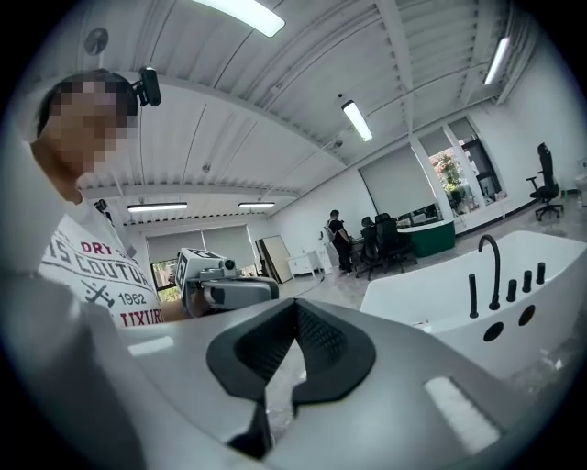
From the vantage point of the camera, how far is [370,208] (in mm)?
3472

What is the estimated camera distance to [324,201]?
13.921 feet

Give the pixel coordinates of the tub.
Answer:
(441, 295)

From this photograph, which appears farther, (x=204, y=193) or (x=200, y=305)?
(x=204, y=193)

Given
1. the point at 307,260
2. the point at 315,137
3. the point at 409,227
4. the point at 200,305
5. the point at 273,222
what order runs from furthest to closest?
the point at 273,222
the point at 307,260
the point at 409,227
the point at 315,137
the point at 200,305

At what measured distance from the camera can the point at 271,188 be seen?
11.554ft

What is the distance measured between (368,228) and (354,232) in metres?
1.39

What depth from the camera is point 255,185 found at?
3385 mm

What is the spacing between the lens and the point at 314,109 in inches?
64.92

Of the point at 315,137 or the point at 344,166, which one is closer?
the point at 315,137

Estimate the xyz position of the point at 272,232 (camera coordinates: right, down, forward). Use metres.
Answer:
(-1.019, 0.040, 5.730)

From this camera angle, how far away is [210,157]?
1881 millimetres

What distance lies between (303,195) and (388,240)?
3.05m

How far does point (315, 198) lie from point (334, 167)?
116.4 cm

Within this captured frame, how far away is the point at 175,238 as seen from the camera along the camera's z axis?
352.7cm

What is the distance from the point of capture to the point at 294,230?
201.12 inches

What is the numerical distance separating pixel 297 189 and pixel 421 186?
3590 mm

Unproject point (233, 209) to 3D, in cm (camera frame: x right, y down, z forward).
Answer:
(-217.4, -75.0, 444.7)
